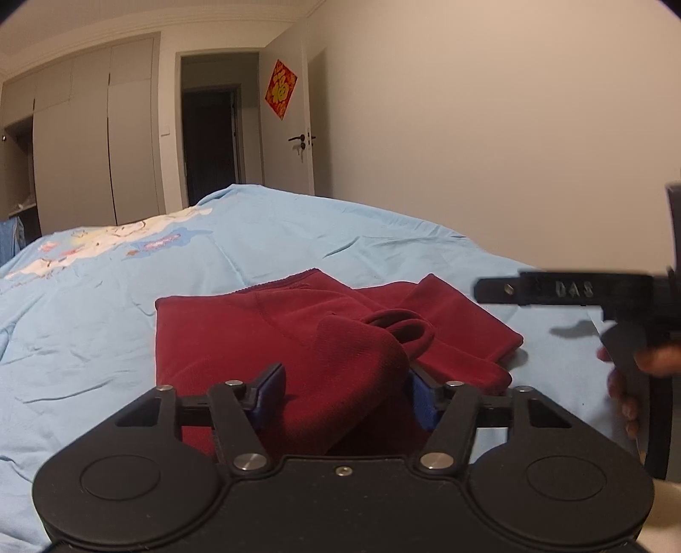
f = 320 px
Q1. Is it more than 0.7 ft from the camera to the light blue bedspread near column 106, row 306? Yes or no?
A1. yes

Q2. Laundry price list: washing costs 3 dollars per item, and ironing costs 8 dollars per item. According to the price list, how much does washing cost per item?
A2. Washing costs 3 dollars per item.

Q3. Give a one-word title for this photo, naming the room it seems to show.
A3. Bedroom

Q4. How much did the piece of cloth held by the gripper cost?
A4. Can't tell from the photo.

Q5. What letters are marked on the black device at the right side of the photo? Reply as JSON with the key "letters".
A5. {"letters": "DAS"}

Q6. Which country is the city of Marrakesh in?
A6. Marrakesh is in Morocco.

